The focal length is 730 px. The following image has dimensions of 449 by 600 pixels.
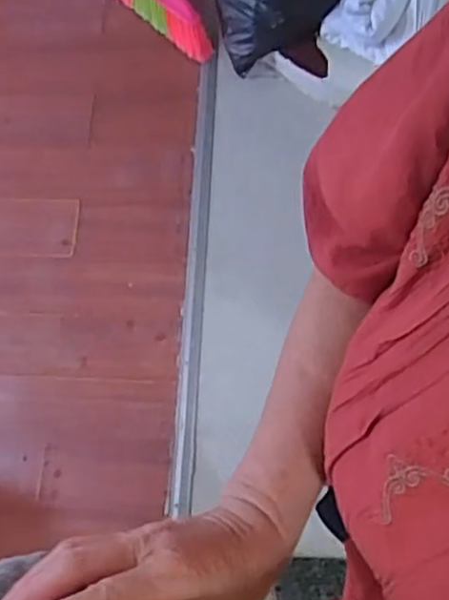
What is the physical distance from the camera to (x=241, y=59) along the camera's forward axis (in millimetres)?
1499

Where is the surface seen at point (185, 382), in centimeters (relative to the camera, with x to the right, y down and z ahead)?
(-7.3, 15.8, 139.1)

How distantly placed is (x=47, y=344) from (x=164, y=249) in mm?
303

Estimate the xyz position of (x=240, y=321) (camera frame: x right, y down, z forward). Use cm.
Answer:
(3.3, 4.3, 144.6)

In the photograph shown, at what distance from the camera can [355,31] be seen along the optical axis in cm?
135.9

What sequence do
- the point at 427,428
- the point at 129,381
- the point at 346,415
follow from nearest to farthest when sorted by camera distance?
the point at 427,428, the point at 346,415, the point at 129,381

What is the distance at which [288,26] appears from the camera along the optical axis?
1413 millimetres

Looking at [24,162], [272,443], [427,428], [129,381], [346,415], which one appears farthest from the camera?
[24,162]

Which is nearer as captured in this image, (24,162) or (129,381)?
(129,381)

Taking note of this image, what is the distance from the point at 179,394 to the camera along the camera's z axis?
4.541 ft

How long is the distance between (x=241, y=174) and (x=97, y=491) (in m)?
0.689

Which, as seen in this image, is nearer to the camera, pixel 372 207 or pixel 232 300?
pixel 372 207

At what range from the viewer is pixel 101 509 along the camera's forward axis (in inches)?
53.89

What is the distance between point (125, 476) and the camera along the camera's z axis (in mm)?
1384

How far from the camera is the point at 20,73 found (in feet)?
5.427

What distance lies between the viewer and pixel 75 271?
1.501 m

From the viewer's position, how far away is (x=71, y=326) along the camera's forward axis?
57.92 inches

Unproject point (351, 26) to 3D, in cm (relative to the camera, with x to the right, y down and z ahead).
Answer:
(23.6, -50.8, 135.4)

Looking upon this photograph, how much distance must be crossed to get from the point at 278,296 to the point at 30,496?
63.1 centimetres

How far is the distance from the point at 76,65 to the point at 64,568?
148.6 cm

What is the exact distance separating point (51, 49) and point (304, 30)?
23.58 inches

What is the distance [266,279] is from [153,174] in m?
0.332

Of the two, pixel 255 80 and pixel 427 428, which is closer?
pixel 427 428
